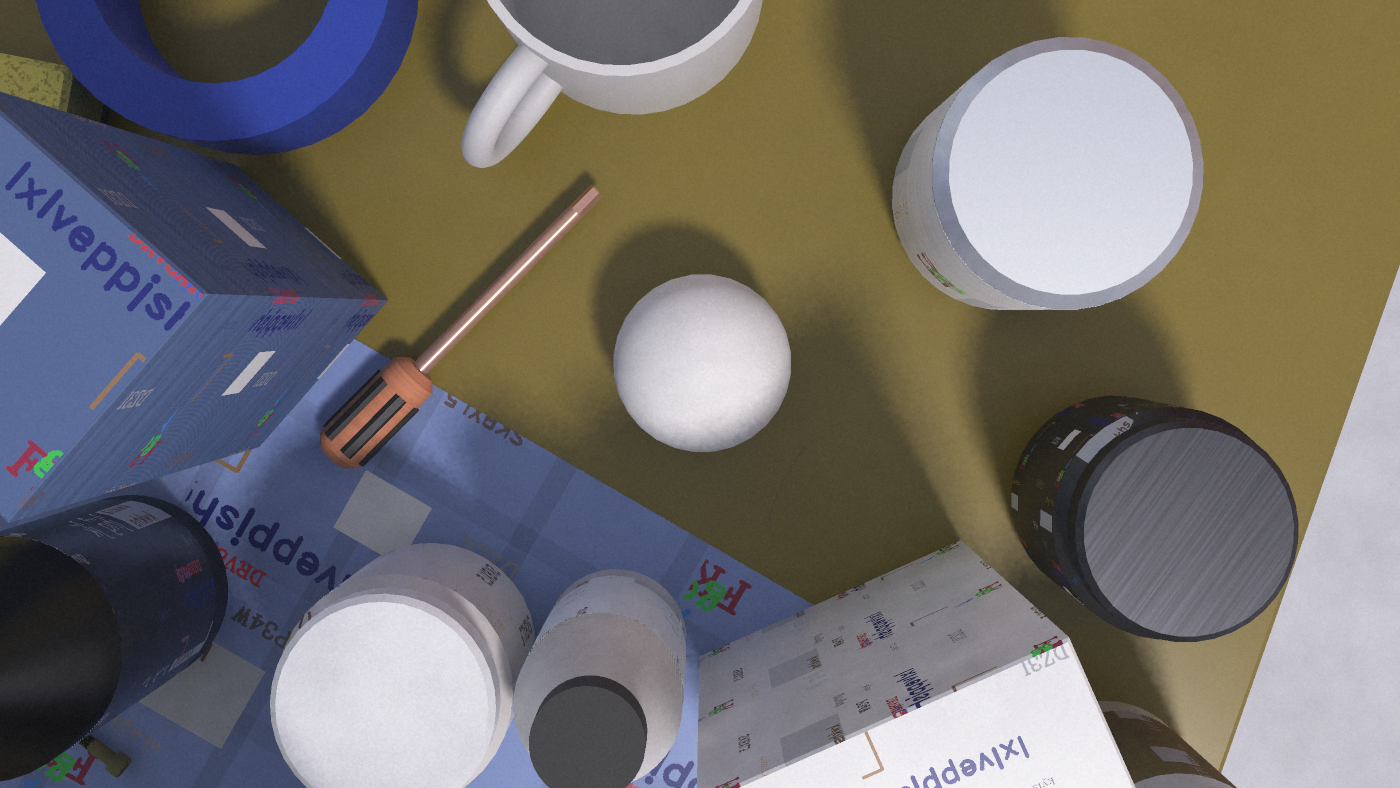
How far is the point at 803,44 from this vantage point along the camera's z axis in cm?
57.4

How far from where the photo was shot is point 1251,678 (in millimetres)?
584

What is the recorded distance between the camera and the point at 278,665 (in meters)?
0.490

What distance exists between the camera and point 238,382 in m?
0.467

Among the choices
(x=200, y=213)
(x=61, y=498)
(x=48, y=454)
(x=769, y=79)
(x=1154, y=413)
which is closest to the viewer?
(x=48, y=454)

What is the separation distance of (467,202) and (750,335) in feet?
0.377

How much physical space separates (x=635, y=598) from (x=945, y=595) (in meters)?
0.095

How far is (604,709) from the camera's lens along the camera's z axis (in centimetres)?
44.1

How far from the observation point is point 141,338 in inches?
14.51

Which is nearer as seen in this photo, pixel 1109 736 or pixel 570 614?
pixel 1109 736

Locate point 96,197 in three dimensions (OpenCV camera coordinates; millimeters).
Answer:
(-129, -42, 368)

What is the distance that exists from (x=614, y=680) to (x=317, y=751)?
0.311ft

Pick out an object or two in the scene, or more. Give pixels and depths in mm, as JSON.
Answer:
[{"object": "box", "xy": [148, 309], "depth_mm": 368}, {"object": "jar", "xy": [1156, 517], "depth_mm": 485}]

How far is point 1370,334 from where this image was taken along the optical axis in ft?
1.895

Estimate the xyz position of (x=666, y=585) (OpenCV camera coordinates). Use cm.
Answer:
(-1.1, 6.5, 58.2)

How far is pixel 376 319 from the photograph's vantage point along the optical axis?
0.578 meters

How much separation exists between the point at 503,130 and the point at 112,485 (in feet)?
0.572

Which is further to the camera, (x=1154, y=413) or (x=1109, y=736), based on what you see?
(x=1154, y=413)
